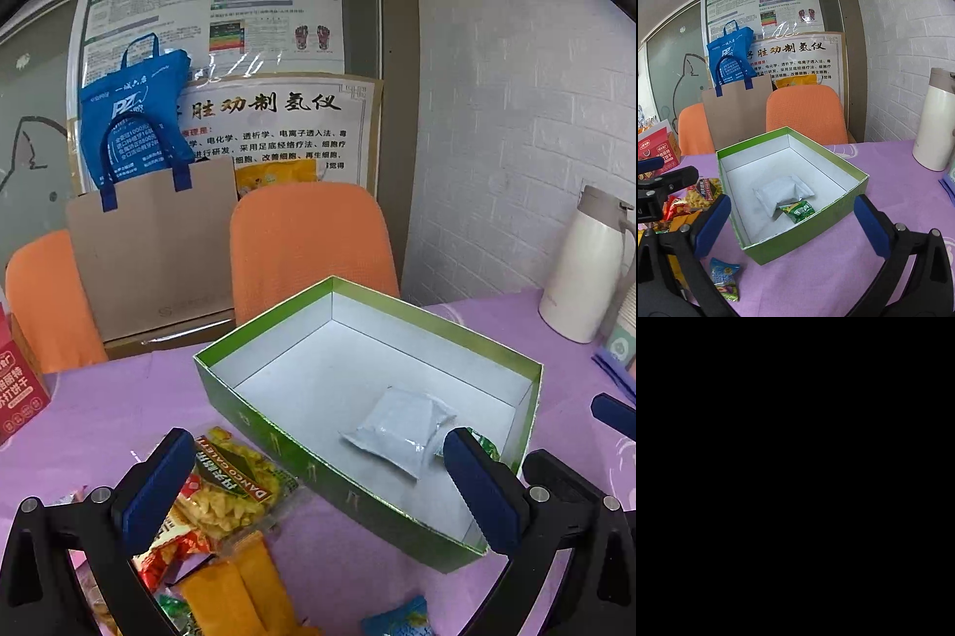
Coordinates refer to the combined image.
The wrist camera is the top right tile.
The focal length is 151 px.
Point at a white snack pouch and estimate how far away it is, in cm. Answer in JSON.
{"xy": [782, 192], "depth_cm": 24.6}
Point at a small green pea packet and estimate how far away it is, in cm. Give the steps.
Position in the image: (798, 211)
Edges: (787, 215), (810, 204)
Size in the image = sqrt((810 - 787)^2 + (215 - 204)^2) = 25 px
True size ≈ 3.8 cm
Distance = focal length * true size / size in the image = 151 * 3.8 / 25 = 23.0 cm
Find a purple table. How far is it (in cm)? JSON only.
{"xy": [846, 260], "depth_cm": 16.0}
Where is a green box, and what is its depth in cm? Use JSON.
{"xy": [856, 189], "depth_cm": 19.5}
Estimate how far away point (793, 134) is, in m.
0.388
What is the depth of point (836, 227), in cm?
20.9
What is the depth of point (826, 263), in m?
0.162
